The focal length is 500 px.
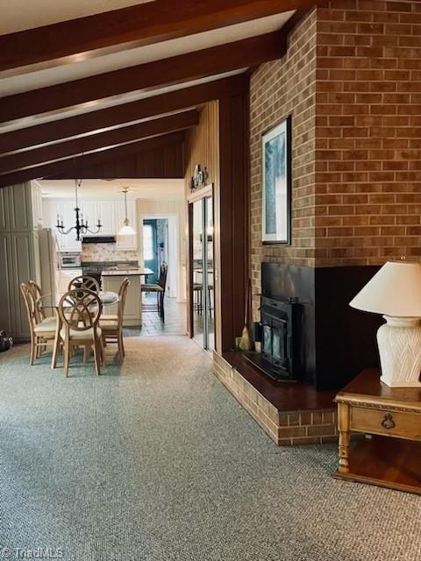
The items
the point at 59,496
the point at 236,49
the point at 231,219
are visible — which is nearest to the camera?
the point at 59,496

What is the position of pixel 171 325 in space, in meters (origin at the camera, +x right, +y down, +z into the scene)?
(-0.66, 0.76, 8.46)

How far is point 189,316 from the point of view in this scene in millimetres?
7332

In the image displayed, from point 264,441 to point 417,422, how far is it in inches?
42.4

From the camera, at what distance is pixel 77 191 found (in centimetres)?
1020

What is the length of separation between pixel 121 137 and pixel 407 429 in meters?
4.81

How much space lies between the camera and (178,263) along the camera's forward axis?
11664mm

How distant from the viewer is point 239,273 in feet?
17.4

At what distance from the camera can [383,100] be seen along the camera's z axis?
139 inches

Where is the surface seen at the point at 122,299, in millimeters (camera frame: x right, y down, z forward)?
(-1035, 221, 5867)

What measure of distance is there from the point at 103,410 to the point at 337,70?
3155 mm

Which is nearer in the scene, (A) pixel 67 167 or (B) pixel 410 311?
(B) pixel 410 311

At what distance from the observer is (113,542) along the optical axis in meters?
2.29

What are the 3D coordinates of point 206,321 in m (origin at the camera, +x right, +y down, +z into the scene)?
(-0.05, 0.52, 6.33)

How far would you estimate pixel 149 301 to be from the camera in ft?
38.1

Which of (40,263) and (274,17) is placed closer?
(274,17)

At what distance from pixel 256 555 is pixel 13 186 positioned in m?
6.32

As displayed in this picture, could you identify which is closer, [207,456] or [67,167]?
[207,456]

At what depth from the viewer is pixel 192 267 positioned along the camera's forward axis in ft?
23.4

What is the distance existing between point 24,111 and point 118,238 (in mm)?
7360

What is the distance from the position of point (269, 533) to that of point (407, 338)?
1.33 meters

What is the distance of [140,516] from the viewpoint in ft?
8.16

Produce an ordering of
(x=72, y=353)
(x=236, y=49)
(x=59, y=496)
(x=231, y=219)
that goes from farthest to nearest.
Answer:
(x=72, y=353) > (x=231, y=219) > (x=236, y=49) > (x=59, y=496)
